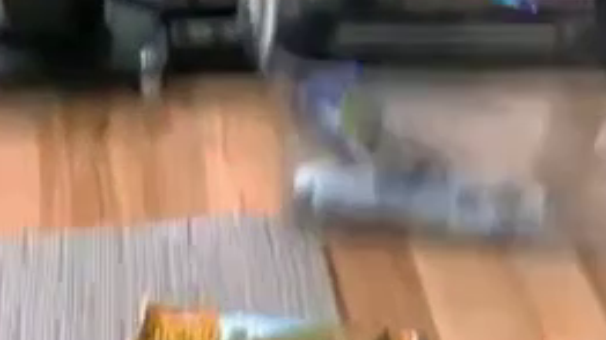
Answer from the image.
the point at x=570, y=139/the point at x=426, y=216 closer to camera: the point at x=426, y=216
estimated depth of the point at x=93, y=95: 46 cm
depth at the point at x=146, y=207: 39 cm
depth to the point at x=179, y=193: 40 cm
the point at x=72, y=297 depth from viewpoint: 35 cm
